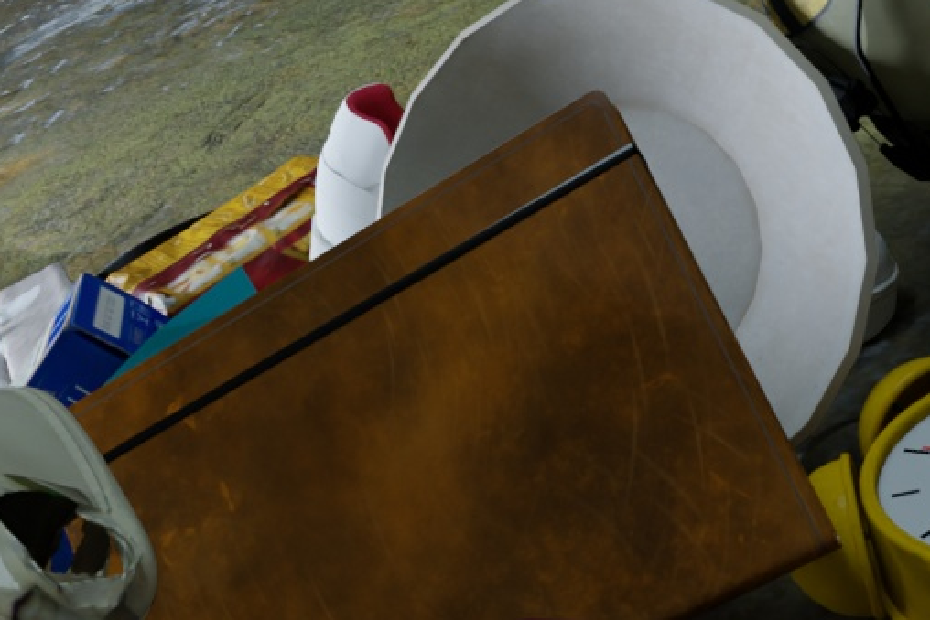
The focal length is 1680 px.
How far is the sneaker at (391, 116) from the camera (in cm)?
66.4
